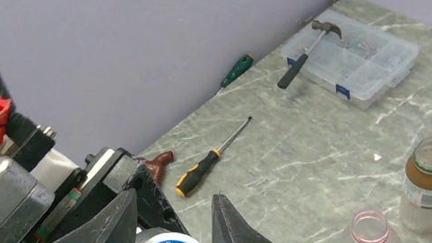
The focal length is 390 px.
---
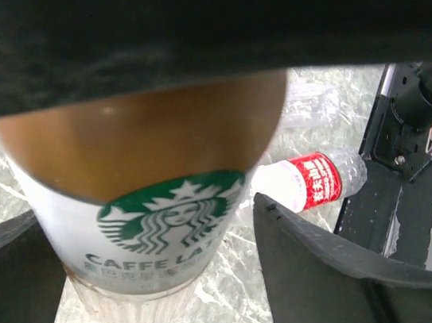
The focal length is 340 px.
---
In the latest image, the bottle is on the right.
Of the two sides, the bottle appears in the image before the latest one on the right.
